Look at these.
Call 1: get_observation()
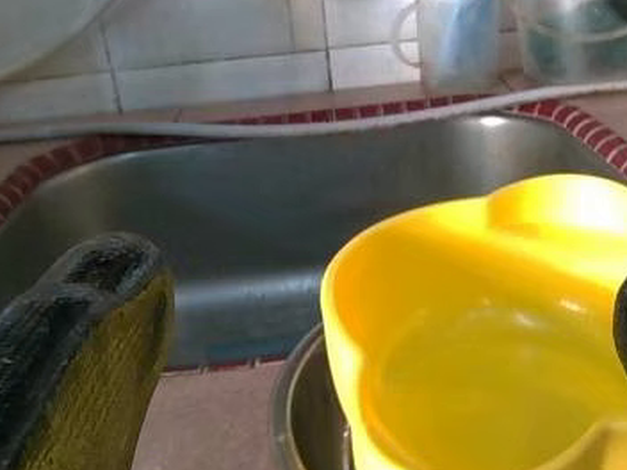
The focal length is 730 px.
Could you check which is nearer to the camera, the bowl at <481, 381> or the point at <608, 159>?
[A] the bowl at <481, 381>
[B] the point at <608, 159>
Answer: A
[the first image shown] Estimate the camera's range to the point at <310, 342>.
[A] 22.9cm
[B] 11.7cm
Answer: A
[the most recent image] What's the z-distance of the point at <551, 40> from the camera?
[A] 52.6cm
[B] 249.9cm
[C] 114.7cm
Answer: A
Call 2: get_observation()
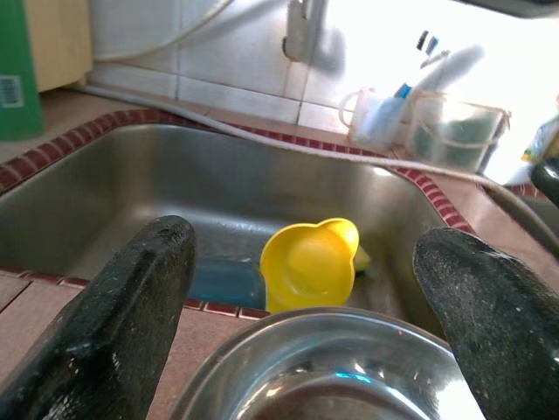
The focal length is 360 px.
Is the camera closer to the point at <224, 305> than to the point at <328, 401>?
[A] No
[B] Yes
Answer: A
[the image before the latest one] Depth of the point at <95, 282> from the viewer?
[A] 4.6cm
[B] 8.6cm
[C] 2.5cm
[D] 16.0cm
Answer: B
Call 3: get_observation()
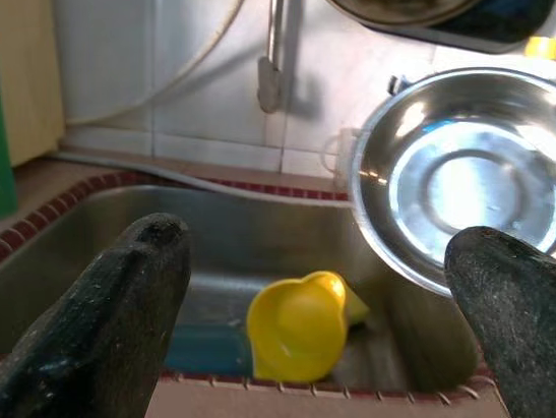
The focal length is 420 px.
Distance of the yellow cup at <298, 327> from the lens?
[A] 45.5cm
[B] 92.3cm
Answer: A
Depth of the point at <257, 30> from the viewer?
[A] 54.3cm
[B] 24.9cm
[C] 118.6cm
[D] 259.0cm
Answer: A
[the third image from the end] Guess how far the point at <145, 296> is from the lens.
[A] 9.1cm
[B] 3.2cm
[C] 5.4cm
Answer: A
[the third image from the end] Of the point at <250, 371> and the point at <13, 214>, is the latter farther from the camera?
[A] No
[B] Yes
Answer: B
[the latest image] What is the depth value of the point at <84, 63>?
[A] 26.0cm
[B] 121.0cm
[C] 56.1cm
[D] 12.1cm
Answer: C
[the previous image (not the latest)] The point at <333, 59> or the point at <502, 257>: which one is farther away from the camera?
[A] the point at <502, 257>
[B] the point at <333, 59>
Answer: B
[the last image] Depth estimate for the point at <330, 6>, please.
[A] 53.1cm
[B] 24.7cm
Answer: A
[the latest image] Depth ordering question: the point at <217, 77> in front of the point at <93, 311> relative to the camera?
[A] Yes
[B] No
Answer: B
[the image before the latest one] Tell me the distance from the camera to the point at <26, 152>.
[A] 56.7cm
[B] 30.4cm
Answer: B
